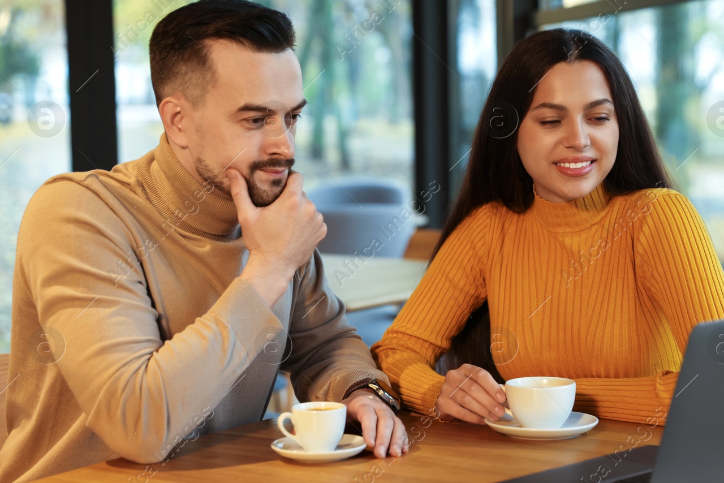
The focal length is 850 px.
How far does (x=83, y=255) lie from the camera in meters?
1.33

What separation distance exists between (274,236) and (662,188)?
0.82m

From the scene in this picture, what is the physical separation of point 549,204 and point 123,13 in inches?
111

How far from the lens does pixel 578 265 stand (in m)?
1.70

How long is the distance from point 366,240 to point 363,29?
1608 mm

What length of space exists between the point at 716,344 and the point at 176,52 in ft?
3.38

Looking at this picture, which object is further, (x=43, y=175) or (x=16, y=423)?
(x=43, y=175)

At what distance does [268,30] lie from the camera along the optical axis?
58.7 inches

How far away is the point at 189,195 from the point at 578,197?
0.78 metres

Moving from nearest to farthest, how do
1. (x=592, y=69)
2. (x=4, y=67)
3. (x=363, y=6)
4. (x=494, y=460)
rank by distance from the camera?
(x=494, y=460), (x=592, y=69), (x=4, y=67), (x=363, y=6)

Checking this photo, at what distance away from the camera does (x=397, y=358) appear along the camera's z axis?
1.68 meters

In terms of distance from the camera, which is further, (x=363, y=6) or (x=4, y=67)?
(x=363, y=6)

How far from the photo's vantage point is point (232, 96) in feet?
4.80

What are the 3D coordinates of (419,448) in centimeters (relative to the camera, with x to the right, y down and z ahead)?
(9, 31, 128)

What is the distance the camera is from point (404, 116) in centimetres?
520

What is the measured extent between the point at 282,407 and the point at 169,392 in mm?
2471

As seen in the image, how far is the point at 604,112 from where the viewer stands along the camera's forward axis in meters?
1.68

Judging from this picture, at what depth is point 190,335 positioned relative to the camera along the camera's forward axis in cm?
127

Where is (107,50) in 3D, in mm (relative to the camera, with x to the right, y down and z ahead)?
(-1133, -852, 3824)

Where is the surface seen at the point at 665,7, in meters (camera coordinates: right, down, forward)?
(1.15, -0.89, 3.19)

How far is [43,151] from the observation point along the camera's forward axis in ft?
13.1

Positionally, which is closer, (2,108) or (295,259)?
(295,259)

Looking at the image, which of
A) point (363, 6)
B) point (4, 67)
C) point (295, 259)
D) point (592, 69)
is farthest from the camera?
point (363, 6)
